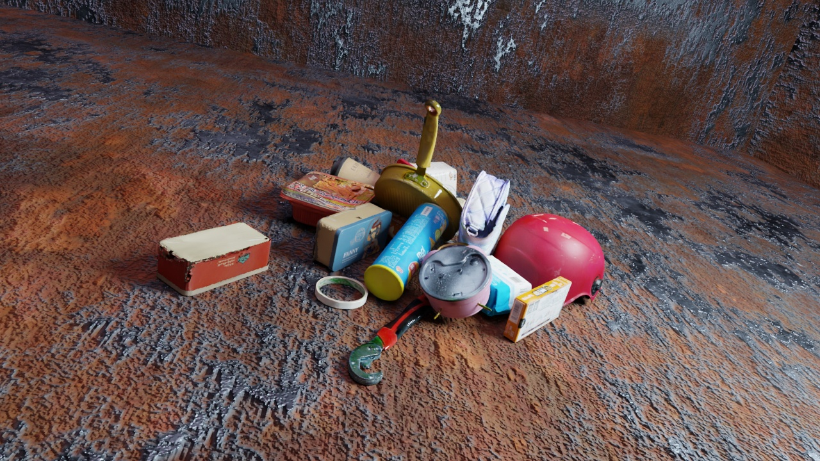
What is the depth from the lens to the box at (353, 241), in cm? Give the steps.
Opposite edges: (314, 249), (390, 223)
Real size across the view ≈ 14.8 cm
Size in pixels = sqrt((390 - 314)^2 + (249 - 223)^2) = 80 px
Focal length ≈ 590 px
Depth = focal length * real size / size in pixels = 590 * 14.8 / 80 = 109.2 cm
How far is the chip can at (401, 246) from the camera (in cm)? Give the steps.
Opposite edges: (443, 209), (373, 294)
Real size across the view ≈ 19.4 cm
Size in pixels = sqrt((443 - 373)^2 + (294 - 209)^2) = 110 px
Depth = focal length * real size / size in pixels = 590 * 19.4 / 110 = 104.1 cm
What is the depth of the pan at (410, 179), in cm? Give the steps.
Opposite edges: (428, 100), (447, 240)
Real size across the view ≈ 26.9 cm
Size in pixels = sqrt((447 - 428)^2 + (240 - 100)^2) = 141 px
Depth = focal length * real size / size in pixels = 590 * 26.9 / 141 = 112.6 cm
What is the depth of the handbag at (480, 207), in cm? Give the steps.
Opposite edges: (496, 177), (470, 245)
Real size across the view ≈ 13.4 cm
Size in pixels = sqrt((496 - 470)^2 + (245 - 177)^2) = 73 px
Depth = focal length * real size / size in pixels = 590 * 13.4 / 73 = 108.3 cm
